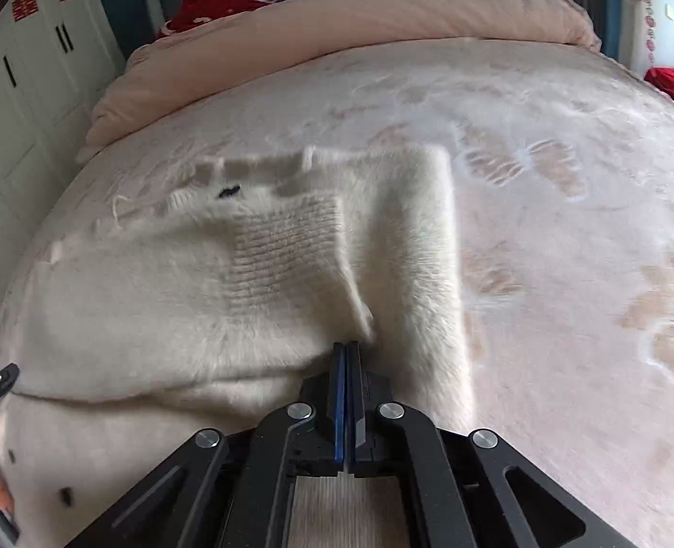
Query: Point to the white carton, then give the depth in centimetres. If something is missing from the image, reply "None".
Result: None
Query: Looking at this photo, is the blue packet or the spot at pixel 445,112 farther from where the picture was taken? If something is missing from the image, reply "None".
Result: None
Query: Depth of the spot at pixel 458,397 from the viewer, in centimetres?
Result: 9.4 centimeters
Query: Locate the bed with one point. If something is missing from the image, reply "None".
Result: 588,245
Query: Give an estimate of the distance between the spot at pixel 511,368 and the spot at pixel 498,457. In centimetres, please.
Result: 5.9 centimeters
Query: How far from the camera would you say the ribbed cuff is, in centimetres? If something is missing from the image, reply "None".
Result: 13.6 centimeters
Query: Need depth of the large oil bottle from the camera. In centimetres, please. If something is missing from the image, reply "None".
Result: None
